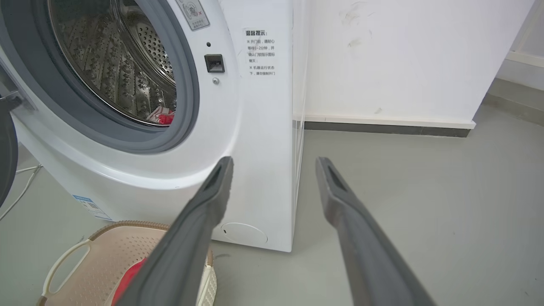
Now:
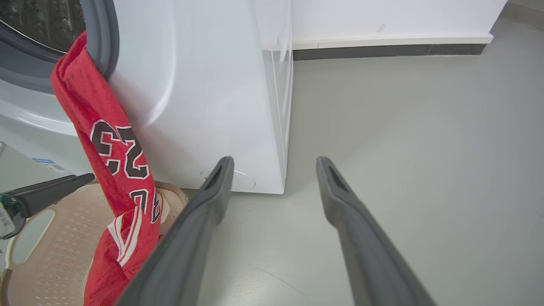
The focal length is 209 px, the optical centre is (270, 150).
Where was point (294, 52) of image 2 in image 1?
[305, 122]
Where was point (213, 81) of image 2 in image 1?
[255, 162]
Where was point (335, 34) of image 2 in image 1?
[340, 112]
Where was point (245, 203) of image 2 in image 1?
[255, 257]
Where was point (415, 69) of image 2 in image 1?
[409, 146]
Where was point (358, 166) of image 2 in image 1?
hidden
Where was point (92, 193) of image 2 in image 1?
[124, 234]
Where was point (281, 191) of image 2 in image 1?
[289, 248]
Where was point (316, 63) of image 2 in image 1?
[323, 134]
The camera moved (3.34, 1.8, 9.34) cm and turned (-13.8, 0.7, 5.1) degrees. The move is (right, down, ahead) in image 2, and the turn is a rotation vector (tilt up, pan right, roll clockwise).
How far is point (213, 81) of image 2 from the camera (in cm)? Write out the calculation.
Same point in image 1: (255, 162)
Lens distortion: small
Corrected for the turn = (255, 162) rotated by (13.8, -0.7, -5.1) degrees = (251, 113)
Parallax in x = 251 - 213 = 38 px
Pixels from centre = 251 - 270 = -19 px
Depth = (focal length * move right - pixels from centre * move ahead) / parallax = (209 * 3.34 - (-19) * 9.34) / 38 = (698.06 - (-177.46)) / 38 = 875.52 / 38 = 23.0 cm
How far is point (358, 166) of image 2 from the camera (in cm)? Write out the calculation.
Same point in image 1: hidden, so can't triangulate
Depth ~ 52.0 cm
